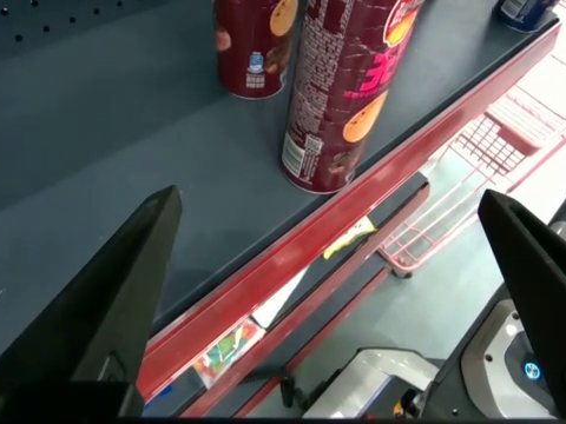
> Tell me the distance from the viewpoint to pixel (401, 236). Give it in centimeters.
Approx. 136.2 cm.
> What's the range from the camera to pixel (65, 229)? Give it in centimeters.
Approx. 28.6 cm.
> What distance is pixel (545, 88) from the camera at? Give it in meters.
Approx. 1.010 m.
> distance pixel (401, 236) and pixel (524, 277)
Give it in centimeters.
Approx. 131.5 cm.
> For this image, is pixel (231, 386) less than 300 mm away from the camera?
No.
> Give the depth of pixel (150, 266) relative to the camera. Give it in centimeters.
Approx. 10.2 cm.
